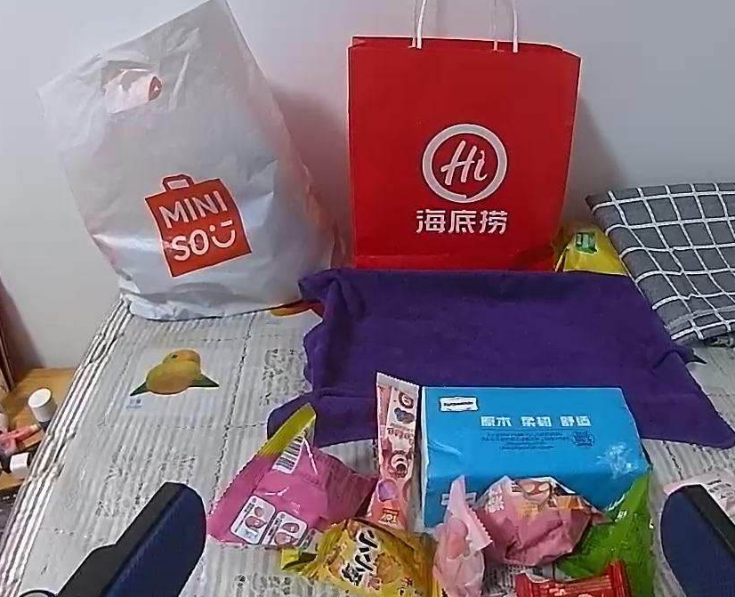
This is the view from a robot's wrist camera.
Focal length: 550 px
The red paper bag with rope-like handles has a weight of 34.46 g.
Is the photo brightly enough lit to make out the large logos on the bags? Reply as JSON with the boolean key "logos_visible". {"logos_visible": true}
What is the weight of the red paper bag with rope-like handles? 34.46 g
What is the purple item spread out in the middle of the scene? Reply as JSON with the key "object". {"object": "cloth"}
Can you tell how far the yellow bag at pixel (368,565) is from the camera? 11.3 in
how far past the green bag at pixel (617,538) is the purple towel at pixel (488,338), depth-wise 9.7 in
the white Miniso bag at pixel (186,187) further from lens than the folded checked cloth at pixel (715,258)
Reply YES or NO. NO
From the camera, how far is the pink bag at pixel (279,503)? 12.4 in
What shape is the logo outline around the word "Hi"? The outline is a circle.
